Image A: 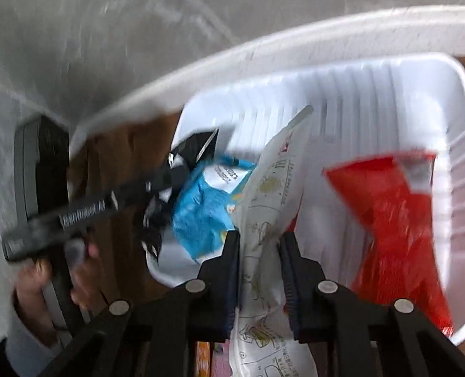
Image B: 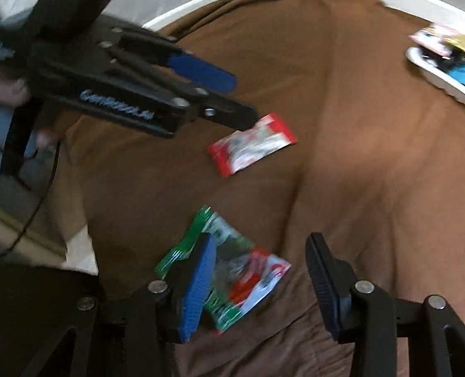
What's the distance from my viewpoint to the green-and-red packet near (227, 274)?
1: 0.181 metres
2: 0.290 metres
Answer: 1
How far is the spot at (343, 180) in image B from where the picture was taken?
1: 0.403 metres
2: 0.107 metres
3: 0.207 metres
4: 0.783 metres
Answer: 3
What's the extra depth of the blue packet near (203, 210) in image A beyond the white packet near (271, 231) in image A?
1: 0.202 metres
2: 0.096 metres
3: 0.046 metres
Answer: 2
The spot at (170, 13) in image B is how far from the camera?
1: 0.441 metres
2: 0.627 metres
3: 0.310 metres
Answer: 1
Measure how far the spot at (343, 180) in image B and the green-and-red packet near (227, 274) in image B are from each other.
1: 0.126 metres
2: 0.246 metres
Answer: 1
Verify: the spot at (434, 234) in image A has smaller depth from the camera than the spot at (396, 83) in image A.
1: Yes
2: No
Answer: 1
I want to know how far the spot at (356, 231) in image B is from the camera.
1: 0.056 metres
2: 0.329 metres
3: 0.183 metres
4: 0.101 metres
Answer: 3
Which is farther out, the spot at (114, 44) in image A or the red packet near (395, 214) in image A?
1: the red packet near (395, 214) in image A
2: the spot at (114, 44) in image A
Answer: 2
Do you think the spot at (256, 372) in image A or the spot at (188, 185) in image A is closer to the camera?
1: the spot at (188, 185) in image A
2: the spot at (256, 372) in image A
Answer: 2
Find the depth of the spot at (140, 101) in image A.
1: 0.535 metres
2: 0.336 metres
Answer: 2
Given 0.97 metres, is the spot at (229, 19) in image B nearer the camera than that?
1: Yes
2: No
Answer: 1
